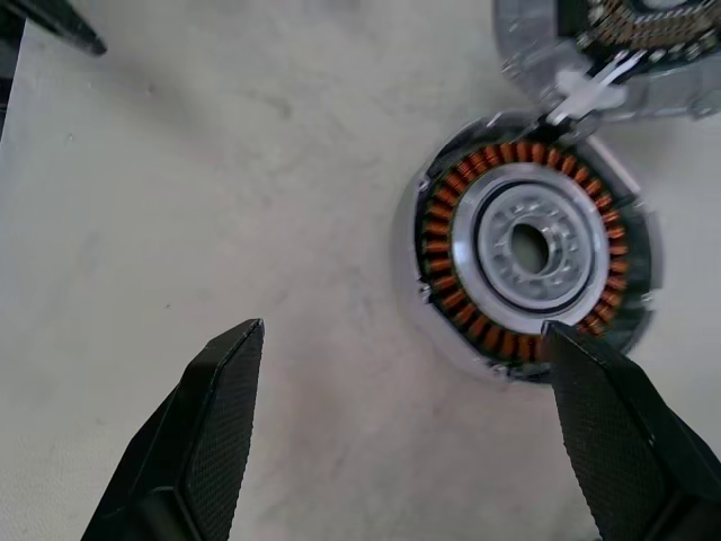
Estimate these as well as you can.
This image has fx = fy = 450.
[request] What's the camera depth reading for the point at (x=193, y=324)? Use a full sentence.
[reply] Relative to the camera, the point at (x=193, y=324) sits at a depth of 144mm.
[request] What's the camera depth reading for the point at (x=445, y=138)? Use a full sentence.
[reply] Relative to the camera, the point at (x=445, y=138) sits at a depth of 178mm.
[request] What's the camera depth reading for the point at (x=435, y=428)? Use a full sentence.
[reply] Relative to the camera, the point at (x=435, y=428) sits at a depth of 152mm.
